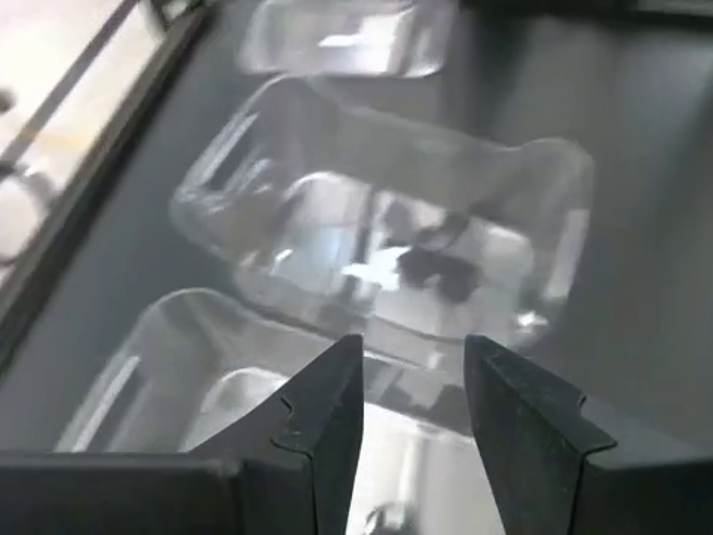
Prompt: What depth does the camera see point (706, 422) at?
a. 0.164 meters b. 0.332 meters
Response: b

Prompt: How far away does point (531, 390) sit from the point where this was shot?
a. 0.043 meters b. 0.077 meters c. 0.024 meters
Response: b

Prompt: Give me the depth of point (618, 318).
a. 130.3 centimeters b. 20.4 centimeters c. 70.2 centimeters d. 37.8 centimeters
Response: d

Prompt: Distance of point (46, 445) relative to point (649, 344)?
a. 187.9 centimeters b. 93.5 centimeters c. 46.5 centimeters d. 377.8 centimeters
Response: c

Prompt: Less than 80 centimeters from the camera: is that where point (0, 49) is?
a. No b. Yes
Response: a

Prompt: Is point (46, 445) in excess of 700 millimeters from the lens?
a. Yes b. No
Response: b

